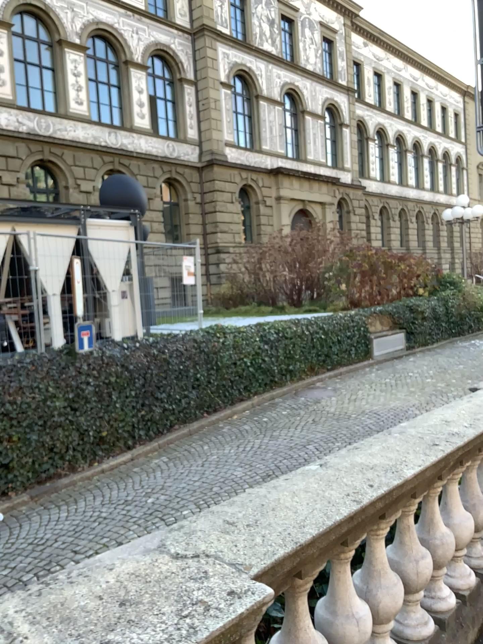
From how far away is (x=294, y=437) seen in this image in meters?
2.18

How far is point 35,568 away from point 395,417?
1740mm

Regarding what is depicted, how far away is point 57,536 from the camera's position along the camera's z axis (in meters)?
1.39

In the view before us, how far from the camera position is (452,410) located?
257cm

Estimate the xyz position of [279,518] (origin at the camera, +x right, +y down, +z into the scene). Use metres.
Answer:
(0.10, 0.54, 1.42)

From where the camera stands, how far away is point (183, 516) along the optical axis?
4.77 feet

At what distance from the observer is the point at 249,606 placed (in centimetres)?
108

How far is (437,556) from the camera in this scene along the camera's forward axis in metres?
2.45

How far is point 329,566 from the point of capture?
180 centimetres

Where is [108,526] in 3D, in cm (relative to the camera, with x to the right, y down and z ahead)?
(-35, 56, 143)

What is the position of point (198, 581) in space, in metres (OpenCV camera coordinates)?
(-0.09, 0.56, 1.13)

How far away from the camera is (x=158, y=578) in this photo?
1.14m

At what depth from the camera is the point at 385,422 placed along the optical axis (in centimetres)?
239

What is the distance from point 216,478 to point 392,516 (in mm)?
666
